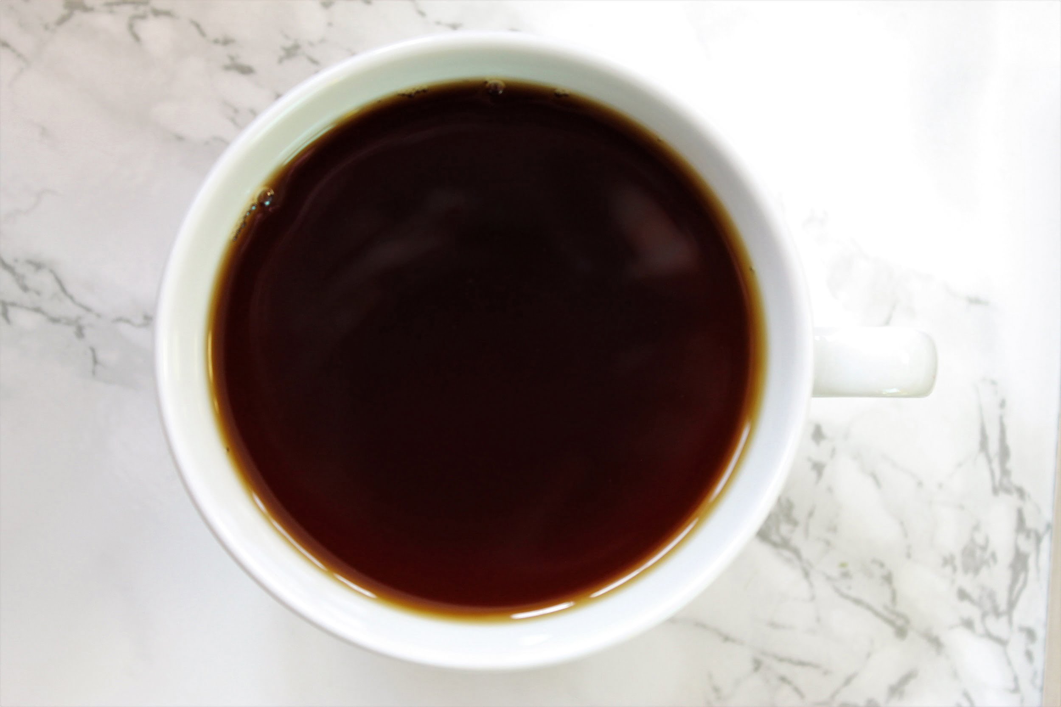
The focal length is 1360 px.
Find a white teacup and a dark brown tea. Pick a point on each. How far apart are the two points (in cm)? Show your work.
White teacup: pixel (671, 565), depth ≈ 20.8 cm
Dark brown tea: pixel (485, 348), depth ≈ 21.4 cm
Gap in the image plane ≈ 4.4 cm
Depth gap = 21.4 − 20.8 = 0.6 cm
Total distance = √(gap in the image plane² + depth gap²) = √(4.4² + 0.6²) = 4.4 cm
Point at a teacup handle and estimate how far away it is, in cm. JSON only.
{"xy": [873, 362], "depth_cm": 19.7}
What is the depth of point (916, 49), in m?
0.236
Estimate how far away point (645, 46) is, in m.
0.230
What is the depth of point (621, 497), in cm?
21.6
